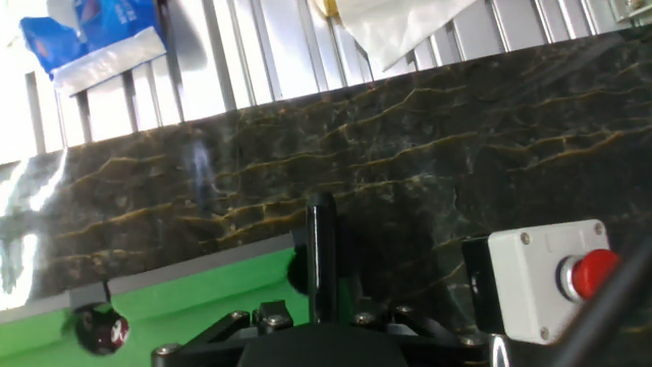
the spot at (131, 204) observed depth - 0.37 metres.
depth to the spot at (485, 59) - 0.39 metres.
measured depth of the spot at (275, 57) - 0.39 metres.
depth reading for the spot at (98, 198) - 0.37 metres.
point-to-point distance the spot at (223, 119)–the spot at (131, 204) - 0.10 metres.
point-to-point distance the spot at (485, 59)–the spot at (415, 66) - 0.06 metres.
